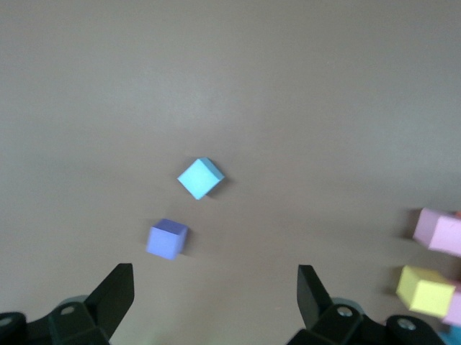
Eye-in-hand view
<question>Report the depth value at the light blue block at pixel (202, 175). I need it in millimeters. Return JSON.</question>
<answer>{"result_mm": 551}</answer>
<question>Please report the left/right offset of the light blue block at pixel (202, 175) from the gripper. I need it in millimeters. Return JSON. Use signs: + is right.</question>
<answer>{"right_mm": -49}</answer>
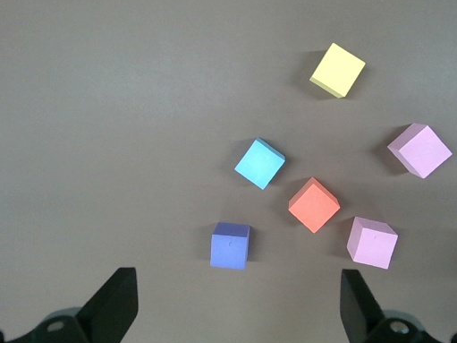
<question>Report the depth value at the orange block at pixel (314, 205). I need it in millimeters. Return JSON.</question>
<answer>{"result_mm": 571}</answer>
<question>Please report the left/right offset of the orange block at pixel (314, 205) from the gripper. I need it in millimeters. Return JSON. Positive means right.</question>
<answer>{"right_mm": 98}</answer>
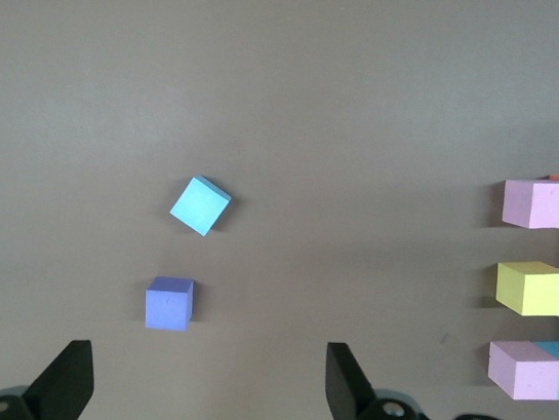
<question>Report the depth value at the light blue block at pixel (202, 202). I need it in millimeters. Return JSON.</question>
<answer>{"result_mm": 548}</answer>
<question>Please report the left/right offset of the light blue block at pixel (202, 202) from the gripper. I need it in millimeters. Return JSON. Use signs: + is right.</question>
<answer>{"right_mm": -34}</answer>
